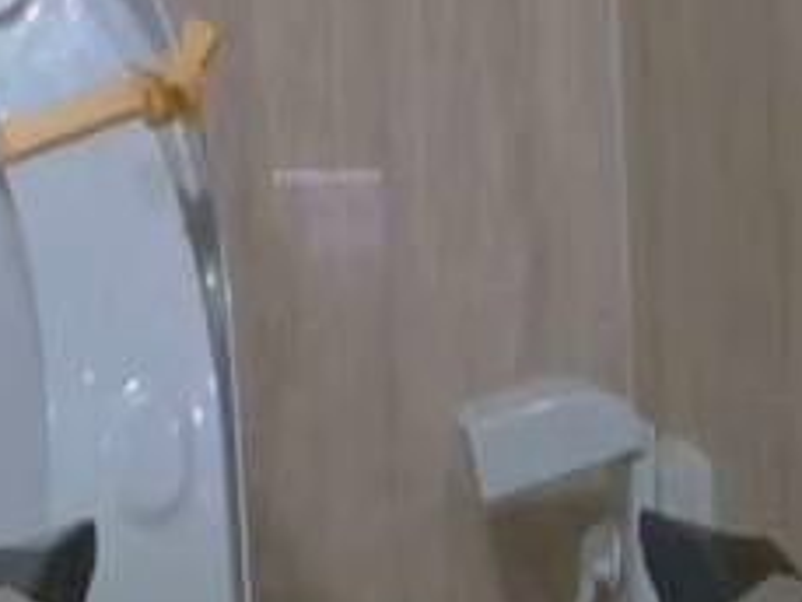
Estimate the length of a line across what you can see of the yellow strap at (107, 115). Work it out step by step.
Physical size ≈ 10.2 cm
Endpoints: (22, 160), (212, 62)
Size in pixels = sqrt((212 - 22)^2 + (160 - 62)^2) = 214 px
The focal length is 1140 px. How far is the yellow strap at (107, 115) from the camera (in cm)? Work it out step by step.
Depth = focal length * physical size / size in pixels = 1140 * 10.2 / 214 = 54.3 cm
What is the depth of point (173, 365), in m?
0.541
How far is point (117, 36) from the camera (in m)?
0.595
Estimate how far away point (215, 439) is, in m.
0.521
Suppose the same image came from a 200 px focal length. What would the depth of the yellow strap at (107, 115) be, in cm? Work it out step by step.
Depth = focal length * physical size / size in pixels = 200 * 10.2 / 214 = 9.5 cm
